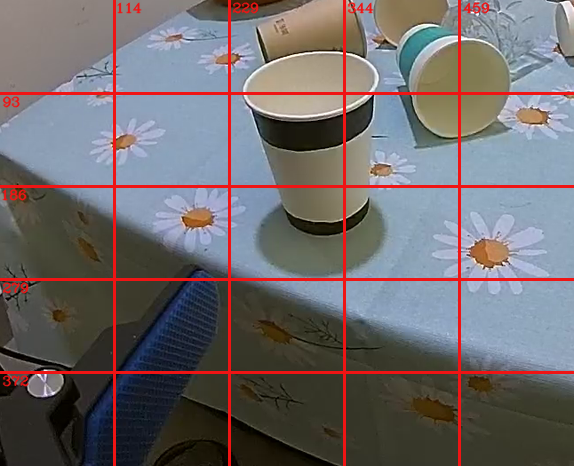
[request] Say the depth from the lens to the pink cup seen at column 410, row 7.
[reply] 473 mm
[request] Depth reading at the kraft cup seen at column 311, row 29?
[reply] 452 mm
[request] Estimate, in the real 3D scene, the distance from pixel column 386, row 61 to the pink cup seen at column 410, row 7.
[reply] 57 mm
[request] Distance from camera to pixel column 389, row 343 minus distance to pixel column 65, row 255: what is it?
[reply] -188 mm
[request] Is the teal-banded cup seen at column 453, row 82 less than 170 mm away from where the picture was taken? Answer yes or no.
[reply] no
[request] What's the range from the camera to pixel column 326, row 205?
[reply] 314 mm
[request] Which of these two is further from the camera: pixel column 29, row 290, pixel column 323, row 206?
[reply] pixel column 29, row 290
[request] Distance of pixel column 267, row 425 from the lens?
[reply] 476 mm
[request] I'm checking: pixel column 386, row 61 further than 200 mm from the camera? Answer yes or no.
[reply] yes
